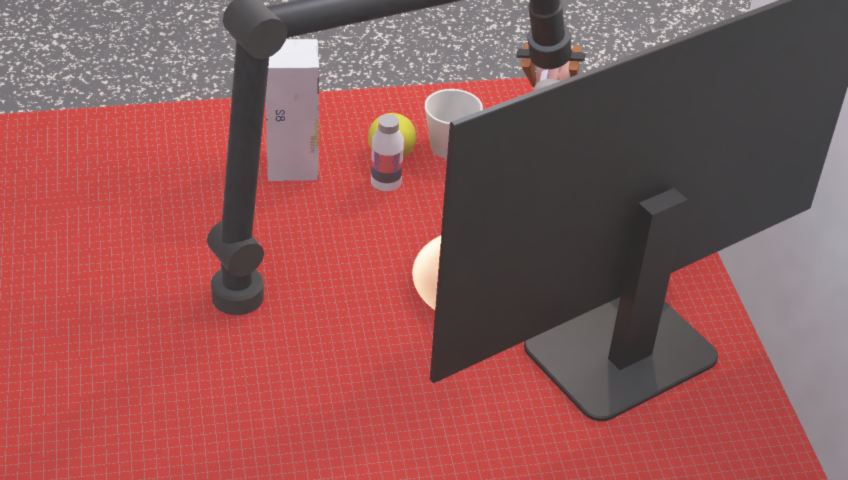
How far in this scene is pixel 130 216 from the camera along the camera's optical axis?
2.061 m

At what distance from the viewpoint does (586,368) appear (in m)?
1.874

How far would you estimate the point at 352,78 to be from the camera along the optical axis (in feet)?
12.266

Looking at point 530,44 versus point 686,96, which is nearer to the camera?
point 686,96

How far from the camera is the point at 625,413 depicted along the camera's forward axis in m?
1.833

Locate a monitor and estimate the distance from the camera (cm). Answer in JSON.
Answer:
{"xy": [630, 199], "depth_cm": 169.5}

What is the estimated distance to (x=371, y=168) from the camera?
2.125 meters

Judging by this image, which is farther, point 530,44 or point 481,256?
point 530,44

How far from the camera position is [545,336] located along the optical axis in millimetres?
1913

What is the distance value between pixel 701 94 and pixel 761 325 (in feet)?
2.883

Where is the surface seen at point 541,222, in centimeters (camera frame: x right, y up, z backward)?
(13.2, 2.0, -162.0)

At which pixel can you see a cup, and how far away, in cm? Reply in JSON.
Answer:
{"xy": [445, 112], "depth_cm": 221.2}

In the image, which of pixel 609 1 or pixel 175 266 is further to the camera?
pixel 609 1

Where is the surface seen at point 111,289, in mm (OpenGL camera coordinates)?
(-423, -67, -1951)

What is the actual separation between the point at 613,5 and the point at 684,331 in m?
2.272

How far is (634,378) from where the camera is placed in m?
1.865

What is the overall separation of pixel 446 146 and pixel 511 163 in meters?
0.654

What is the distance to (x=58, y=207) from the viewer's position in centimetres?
206.8

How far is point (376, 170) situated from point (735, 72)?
0.629 meters
